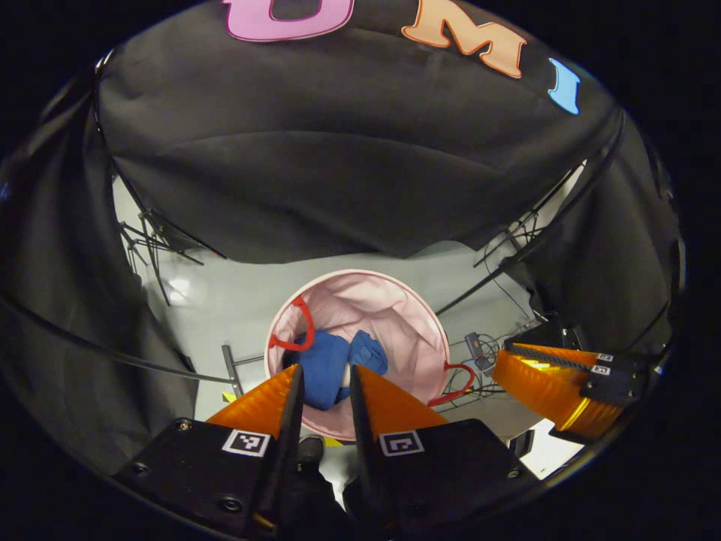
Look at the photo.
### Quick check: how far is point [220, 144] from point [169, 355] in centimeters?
80.0cm

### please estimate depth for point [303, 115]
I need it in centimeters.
40.3cm

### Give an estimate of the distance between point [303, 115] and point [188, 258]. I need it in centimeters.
83.0cm

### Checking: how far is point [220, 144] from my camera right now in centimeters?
41.2cm

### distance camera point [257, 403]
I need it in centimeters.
9.6cm

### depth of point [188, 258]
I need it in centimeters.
84.2cm

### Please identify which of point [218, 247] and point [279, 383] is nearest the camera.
point [279, 383]

